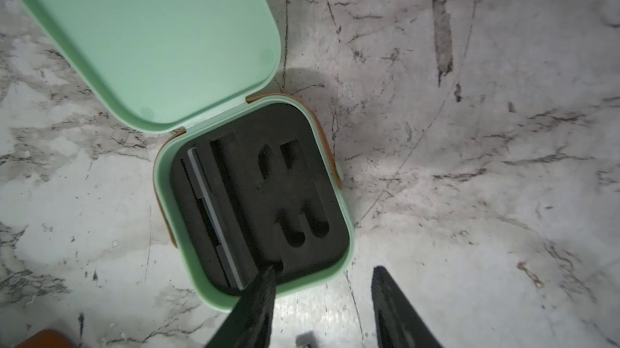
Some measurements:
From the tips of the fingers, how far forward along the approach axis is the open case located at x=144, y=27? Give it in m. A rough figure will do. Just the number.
0.06
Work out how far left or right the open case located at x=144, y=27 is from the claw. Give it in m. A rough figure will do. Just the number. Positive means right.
-0.09
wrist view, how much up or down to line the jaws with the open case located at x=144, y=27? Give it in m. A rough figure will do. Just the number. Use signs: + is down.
-0.09
